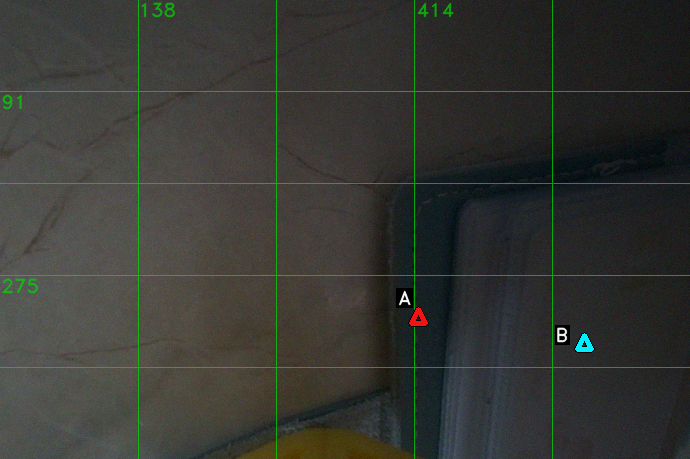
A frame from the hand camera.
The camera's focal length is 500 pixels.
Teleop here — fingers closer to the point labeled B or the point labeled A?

the point labeled A

